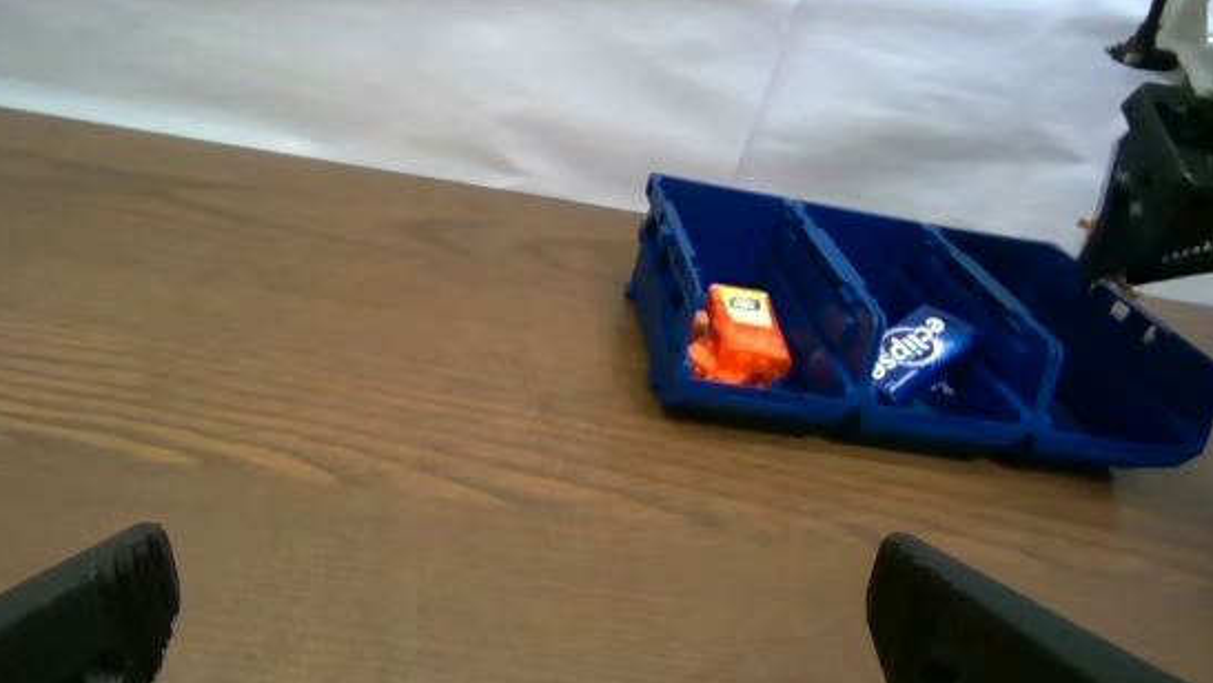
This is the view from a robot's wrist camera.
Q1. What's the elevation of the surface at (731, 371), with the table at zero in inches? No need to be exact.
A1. It's 1 inch up.

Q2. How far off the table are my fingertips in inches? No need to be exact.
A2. The tips are 6 inches up.

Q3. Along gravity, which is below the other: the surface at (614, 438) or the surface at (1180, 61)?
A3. It's the surface at (614, 438).

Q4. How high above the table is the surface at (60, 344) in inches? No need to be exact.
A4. It's 0 inches up.

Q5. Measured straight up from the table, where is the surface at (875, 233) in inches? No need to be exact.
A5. Its height is 3 inches.

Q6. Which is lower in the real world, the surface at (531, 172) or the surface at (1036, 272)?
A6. The surface at (531, 172) is lower.

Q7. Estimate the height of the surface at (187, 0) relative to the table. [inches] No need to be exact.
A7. Its height is 4 inches.

